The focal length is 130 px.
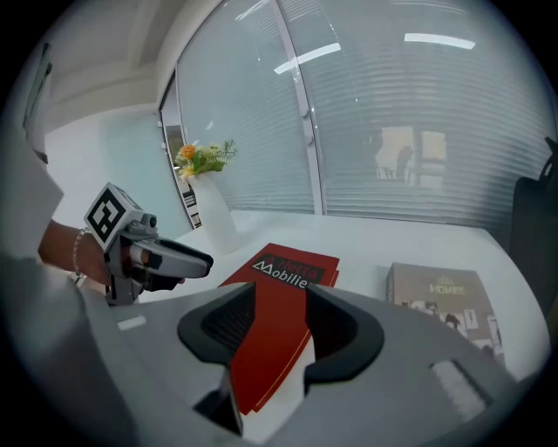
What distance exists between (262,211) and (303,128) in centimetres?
41.8

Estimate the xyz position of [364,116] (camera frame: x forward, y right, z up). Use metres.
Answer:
(0.302, 0.259, 0.313)

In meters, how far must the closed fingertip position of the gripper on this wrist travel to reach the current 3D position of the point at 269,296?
0.101

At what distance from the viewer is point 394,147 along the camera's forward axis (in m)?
0.294

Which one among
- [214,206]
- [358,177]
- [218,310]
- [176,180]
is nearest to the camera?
[218,310]

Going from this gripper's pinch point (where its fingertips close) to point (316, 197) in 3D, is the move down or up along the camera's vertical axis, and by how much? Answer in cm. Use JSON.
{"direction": "up", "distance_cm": 13.2}

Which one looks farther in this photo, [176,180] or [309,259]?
[176,180]

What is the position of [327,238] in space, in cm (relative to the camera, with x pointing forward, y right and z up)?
(34.9, 12.9, -5.6)

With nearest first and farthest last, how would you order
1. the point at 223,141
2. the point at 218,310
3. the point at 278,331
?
the point at 218,310, the point at 278,331, the point at 223,141

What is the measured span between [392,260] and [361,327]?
26.6 cm

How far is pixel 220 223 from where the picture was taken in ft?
1.115

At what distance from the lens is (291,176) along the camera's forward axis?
53.0 cm

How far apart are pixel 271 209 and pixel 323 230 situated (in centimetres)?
33.7

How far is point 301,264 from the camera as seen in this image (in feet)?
0.753

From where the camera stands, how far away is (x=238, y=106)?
513 mm

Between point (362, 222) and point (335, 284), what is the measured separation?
258 mm

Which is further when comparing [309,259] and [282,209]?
[282,209]

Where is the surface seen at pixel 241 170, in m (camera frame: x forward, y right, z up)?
(0.673, -0.214, 0.258)

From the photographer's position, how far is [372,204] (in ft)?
1.302

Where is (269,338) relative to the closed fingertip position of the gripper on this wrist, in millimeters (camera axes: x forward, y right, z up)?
(20, -6, -92)

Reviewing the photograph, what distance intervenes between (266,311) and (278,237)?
0.253 m

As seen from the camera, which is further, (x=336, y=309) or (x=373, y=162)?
(x=373, y=162)

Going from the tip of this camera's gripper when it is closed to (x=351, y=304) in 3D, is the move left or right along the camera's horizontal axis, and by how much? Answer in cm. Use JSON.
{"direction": "right", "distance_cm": 5.0}

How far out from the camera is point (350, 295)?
76 mm

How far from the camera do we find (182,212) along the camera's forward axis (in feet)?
5.864

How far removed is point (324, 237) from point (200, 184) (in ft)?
1.181

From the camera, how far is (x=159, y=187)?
1.474m
